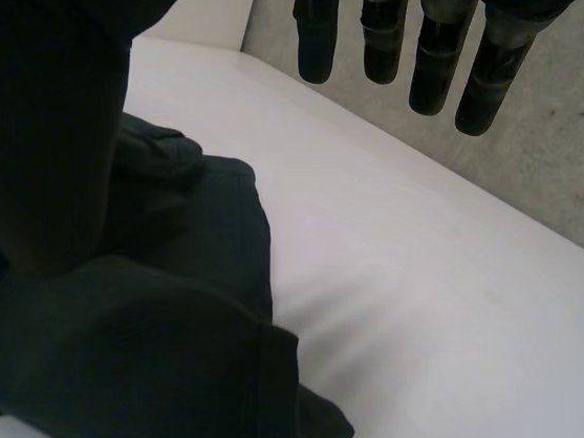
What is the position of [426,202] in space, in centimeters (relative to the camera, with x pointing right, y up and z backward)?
(17.9, 2.2, -54.6)

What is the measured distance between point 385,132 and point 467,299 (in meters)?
0.491

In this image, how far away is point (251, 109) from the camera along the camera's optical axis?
2.045 feet

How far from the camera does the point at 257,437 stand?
14.1cm

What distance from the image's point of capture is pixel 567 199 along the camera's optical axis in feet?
2.051

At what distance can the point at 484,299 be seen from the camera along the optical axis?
0.383 metres

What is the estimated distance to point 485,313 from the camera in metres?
0.361

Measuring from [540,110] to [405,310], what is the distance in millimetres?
486

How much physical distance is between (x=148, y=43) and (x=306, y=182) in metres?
0.477

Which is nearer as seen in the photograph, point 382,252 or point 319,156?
point 382,252

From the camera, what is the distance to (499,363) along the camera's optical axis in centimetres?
30.7

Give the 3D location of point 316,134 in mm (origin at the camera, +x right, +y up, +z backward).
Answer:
(37, 128, -629)

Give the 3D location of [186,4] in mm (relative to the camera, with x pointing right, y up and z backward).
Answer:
(-210, 426, -827)

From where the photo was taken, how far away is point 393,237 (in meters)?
0.426

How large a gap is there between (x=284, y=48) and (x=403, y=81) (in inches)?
11.71

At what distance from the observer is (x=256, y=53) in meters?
0.976

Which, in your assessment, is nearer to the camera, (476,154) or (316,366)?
(316,366)

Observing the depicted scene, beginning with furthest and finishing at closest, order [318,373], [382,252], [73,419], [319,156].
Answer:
[319,156]
[382,252]
[318,373]
[73,419]

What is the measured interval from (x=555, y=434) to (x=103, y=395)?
27.9 cm

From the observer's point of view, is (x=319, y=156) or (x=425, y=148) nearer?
(x=319, y=156)

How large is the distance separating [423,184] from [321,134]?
0.562 feet

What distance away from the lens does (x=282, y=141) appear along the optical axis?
1.809 ft

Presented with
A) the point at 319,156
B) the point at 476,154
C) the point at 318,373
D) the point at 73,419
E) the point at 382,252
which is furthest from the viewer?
the point at 476,154
